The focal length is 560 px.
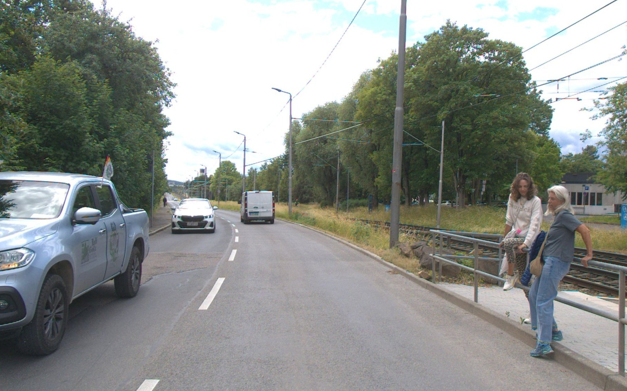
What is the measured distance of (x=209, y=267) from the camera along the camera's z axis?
12.4m

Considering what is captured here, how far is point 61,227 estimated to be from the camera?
5981 mm

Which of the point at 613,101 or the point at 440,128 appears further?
the point at 440,128

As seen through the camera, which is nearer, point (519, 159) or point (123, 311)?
point (123, 311)

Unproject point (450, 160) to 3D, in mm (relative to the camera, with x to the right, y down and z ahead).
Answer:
(11577, -2818, 47297)

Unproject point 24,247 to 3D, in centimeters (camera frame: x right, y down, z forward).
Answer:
(-276, 47, 541)

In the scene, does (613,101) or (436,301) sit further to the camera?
(613,101)

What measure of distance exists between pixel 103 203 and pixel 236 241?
12.4 metres

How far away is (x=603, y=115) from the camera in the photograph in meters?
27.9

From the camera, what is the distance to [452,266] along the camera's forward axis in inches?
415

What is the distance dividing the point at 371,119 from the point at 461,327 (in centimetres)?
5402

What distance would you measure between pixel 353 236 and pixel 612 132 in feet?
49.7

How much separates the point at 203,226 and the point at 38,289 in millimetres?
20112

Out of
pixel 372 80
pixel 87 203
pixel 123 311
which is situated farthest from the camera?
pixel 372 80

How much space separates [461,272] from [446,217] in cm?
3807

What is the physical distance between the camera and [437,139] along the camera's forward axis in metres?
48.8

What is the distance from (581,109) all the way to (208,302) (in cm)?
2535

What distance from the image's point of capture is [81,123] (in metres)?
21.0

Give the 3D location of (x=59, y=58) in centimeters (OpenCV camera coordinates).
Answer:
(-1110, -573, 2470)

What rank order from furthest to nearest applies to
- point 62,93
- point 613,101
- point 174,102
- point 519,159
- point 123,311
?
1. point 519,159
2. point 174,102
3. point 613,101
4. point 62,93
5. point 123,311

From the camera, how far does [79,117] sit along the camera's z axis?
68.3 ft

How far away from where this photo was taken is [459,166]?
46635 millimetres

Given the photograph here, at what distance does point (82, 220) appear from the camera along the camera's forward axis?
6506 millimetres
